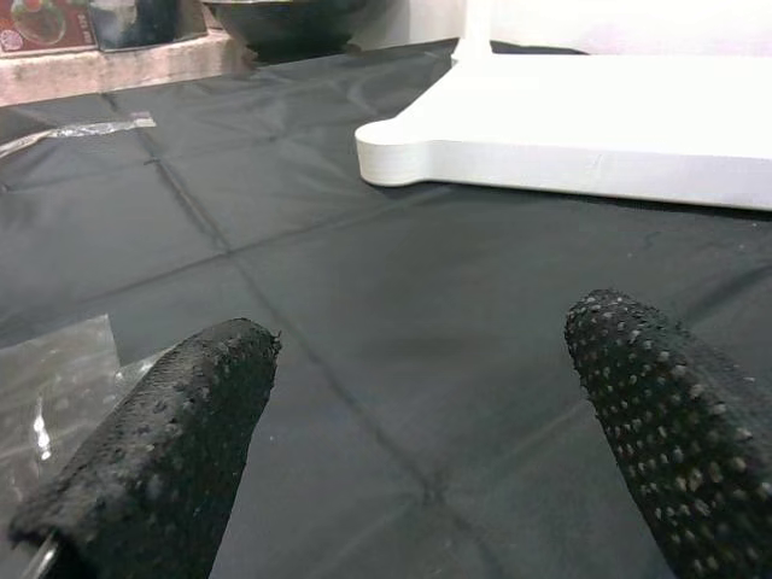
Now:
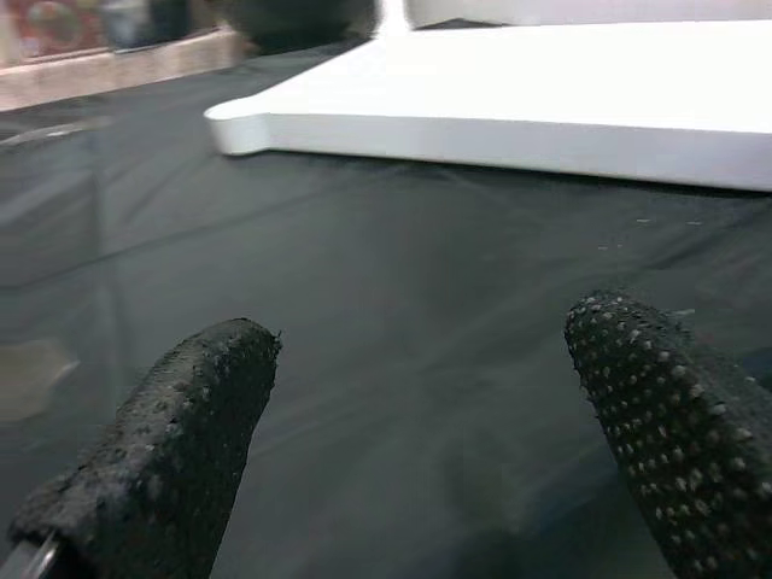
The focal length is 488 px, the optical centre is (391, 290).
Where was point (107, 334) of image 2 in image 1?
[290, 332]
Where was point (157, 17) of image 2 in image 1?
[147, 18]
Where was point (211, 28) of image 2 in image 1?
[201, 32]
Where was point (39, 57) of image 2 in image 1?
[21, 51]
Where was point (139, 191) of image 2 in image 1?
[228, 192]
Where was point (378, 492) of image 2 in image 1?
hidden
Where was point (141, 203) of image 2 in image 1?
[240, 204]
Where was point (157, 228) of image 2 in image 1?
[275, 229]
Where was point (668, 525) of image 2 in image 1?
on the gripper
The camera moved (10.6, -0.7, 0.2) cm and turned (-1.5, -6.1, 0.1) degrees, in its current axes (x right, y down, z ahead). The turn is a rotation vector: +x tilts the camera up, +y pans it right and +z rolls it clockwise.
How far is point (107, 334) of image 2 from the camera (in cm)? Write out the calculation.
Match in image 1: (290, 332)
Lens distortion: small
With the camera's turn undone = (290, 332) rotated by (1.5, 6.1, -0.1) degrees = (343, 319)
Parallax in x = 343 − 107 = 236 px
Pixels from centre = 343 − 391 = -48 px
Depth = (focal length × move right − pixels from centre × move ahead) ÷ parallax = (488 × 10.6 − (-48) × 0.2) ÷ 236 = (5172.8 − (-9.6)) ÷ 236 = 5182.4 ÷ 236 = 22.0 cm
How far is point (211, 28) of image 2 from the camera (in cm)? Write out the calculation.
Match in image 1: (201, 32)
Lens distortion: small
With the camera's turn undone = (201, 32) rotated by (1.5, 6.1, -0.1) degrees = (256, 25)
Parallax in x = 256 − 211 = 45 px
Pixels from centre = 256 − 391 = -135 px
Depth = (focal length × move right − pixels from centre × move ahead) ÷ parallax = (488 × 10.6 − (-135) × 0.2) ÷ 45 = (5172.8 − (-27)) ÷ 45 = 5199.8 ÷ 45 = 115.6 cm
